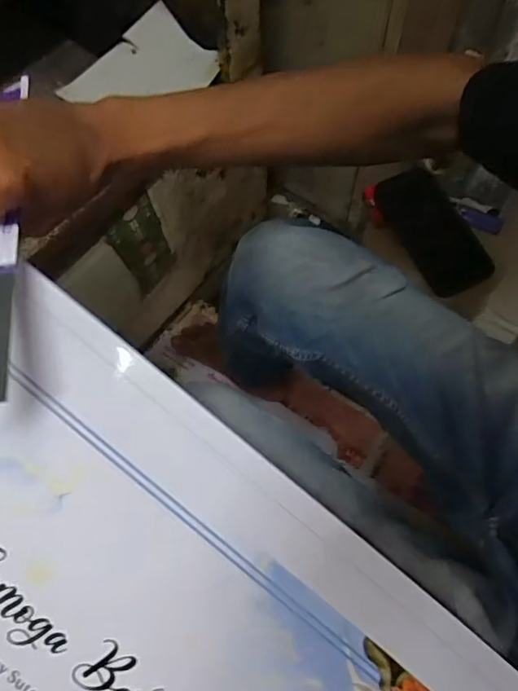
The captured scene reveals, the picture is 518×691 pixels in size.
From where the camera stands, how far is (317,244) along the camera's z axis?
44.2 cm

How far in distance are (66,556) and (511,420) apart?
0.372m

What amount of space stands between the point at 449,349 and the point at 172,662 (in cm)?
32.3

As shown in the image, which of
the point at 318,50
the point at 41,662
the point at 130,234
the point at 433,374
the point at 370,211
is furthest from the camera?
the point at 318,50

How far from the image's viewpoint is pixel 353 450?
32.37 inches

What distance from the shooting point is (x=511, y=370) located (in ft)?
1.441

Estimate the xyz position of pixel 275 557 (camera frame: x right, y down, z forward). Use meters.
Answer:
(0.011, 0.141, 0.334)

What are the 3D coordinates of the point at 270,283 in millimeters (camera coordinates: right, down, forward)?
(10, -55, 442)

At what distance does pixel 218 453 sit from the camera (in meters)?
0.335

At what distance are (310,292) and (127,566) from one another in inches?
9.95

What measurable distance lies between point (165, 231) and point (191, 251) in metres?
0.102

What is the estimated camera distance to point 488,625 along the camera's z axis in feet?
1.120

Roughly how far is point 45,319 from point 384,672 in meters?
0.327

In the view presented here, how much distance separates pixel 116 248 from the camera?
0.736 metres

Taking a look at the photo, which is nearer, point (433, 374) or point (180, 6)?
point (433, 374)

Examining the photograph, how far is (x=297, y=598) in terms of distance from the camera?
336 millimetres

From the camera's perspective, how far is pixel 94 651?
0.329m

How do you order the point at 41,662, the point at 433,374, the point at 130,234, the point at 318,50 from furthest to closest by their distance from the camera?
1. the point at 318,50
2. the point at 130,234
3. the point at 433,374
4. the point at 41,662

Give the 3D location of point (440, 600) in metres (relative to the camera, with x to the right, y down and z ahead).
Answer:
(0.122, 0.171, 0.337)

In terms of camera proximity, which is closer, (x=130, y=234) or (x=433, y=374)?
(x=433, y=374)

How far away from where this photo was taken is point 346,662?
1.100ft

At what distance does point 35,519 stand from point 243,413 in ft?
0.514
